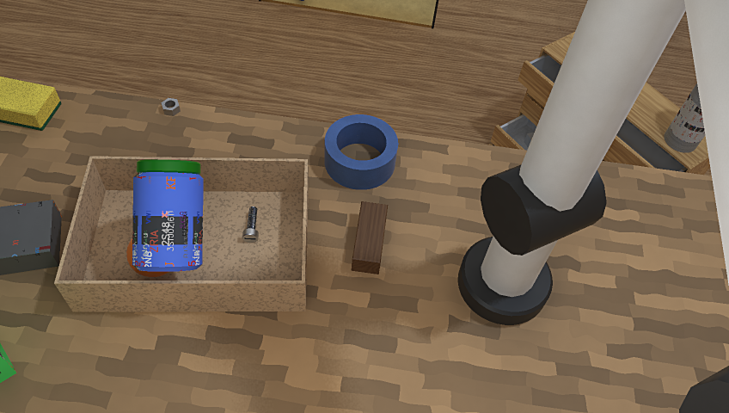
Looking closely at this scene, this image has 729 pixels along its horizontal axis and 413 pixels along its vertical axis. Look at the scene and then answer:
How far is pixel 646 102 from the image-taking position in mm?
1833

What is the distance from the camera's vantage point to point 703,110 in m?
0.373

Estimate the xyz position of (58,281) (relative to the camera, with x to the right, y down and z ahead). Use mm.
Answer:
(-369, 91, 780)

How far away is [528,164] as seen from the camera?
0.680 metres

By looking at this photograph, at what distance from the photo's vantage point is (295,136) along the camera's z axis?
1.040 metres

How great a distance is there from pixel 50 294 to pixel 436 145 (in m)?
0.602

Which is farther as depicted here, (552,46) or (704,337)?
(552,46)

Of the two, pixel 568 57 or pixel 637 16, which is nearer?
pixel 637 16

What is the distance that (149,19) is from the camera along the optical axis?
2575mm

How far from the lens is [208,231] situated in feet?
3.018

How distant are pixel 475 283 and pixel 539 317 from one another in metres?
0.102

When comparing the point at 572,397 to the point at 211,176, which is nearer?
the point at 572,397

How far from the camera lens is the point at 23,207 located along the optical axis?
88.1 centimetres

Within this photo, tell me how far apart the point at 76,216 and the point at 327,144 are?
35.8cm

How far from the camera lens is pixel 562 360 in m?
0.841

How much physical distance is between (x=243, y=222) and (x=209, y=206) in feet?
0.194

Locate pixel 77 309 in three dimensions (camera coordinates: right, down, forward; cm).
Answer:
(-36.9, 13.2, 83.3)
